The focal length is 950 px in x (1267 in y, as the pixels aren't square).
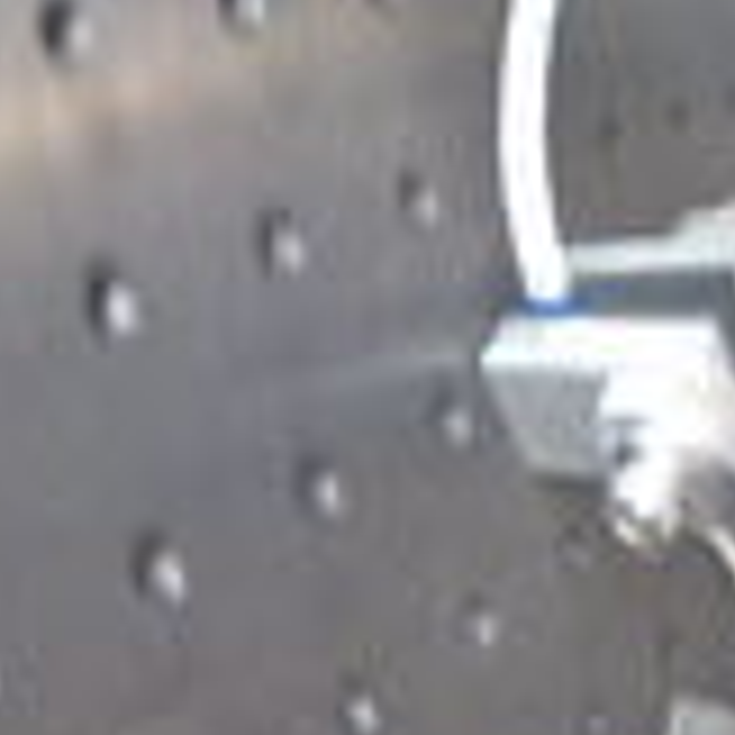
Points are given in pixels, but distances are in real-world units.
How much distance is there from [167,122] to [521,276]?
0.209 feet

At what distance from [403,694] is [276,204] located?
0.184 ft

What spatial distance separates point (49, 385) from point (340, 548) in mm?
44

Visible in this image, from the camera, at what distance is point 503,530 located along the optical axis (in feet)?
0.489

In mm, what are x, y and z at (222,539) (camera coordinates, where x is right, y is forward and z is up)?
(-18, 118, -16)

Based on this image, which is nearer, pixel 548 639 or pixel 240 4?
pixel 240 4

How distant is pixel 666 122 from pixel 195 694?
0.123 metres

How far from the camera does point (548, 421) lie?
14.2 centimetres

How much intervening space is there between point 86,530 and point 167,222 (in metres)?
0.029

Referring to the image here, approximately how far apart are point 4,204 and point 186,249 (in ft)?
0.077

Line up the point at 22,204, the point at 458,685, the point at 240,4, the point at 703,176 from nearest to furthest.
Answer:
the point at 22,204 → the point at 240,4 → the point at 458,685 → the point at 703,176

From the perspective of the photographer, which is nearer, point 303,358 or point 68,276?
point 68,276

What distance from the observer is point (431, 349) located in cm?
14.0

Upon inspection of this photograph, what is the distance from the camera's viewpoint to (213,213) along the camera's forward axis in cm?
11.7

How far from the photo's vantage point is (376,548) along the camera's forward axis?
5.23 inches

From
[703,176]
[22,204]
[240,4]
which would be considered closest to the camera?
[22,204]

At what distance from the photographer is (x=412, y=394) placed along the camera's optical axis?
0.138 metres

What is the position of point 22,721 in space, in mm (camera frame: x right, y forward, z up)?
(-39, 101, -30)

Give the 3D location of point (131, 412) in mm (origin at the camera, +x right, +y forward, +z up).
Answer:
(-28, 110, -4)

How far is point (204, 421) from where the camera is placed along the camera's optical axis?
116mm

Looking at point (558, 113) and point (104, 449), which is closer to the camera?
point (104, 449)

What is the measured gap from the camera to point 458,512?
143 millimetres

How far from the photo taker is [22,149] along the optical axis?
0.101 m
